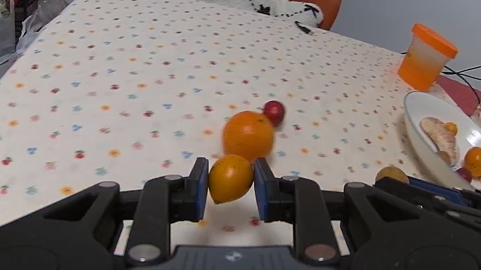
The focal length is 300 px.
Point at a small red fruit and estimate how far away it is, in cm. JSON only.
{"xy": [277, 109], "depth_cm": 27.0}
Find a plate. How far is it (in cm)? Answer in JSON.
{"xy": [420, 105], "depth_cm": 36.2}
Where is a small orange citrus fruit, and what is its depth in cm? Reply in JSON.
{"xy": [232, 173], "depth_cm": 13.6}
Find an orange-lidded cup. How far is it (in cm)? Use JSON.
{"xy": [429, 52], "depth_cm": 45.1}
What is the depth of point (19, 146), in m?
0.174
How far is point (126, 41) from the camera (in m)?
0.333
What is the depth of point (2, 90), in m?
0.208
